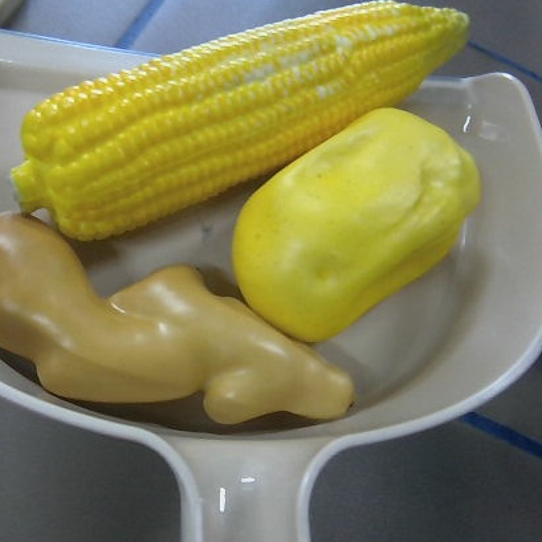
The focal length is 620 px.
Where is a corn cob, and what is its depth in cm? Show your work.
Position in the image: (137, 145)
Edge pixels: (219, 38), (264, 173)
Apparent size = √((264 − 219)² + (173 − 38)²) = 142 px
Real size ≈ 4.8 cm
Distance = focal length × real size ÷ apparent size = 620 × 4.8 ÷ 142 = 21.0 cm
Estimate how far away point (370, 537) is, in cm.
31.2
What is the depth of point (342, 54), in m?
0.20
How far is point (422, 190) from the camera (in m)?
0.20
